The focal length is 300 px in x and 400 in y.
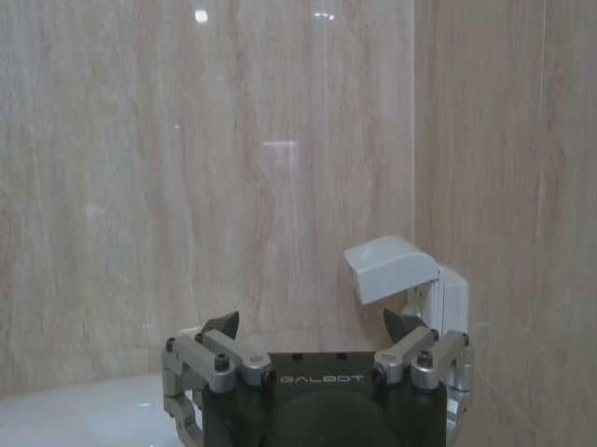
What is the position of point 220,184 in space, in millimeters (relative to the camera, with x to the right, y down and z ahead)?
(-118, -48, 444)

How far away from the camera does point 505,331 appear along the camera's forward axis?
33.5 centimetres

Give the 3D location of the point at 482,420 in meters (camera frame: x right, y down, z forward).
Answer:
(0.237, 0.188, 0.382)

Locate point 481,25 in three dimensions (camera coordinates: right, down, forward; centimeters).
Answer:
(21.8, -18.2, 35.3)

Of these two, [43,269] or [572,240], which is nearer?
[572,240]

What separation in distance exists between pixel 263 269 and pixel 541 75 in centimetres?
37.6

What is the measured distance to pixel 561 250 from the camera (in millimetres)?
268

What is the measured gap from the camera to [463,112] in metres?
0.396

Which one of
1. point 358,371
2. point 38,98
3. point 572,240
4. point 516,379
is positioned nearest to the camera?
point 358,371

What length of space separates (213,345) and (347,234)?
1.170 feet

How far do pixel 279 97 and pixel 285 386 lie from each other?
368mm

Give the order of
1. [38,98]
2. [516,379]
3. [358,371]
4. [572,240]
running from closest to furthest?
1. [358,371]
2. [572,240]
3. [516,379]
4. [38,98]

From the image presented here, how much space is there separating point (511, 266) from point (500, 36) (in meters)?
0.191

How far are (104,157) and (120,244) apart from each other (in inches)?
3.81

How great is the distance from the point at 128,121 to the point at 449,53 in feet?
1.515

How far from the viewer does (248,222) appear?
45.5 cm

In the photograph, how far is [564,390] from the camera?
0.270 metres

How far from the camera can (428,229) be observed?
47.5 centimetres

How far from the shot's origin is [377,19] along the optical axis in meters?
0.436

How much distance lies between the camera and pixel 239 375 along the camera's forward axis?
12.0 cm

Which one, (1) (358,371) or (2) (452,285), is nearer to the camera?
(1) (358,371)

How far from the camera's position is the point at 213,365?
0.120 m

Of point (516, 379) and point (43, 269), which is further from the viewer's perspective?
point (43, 269)
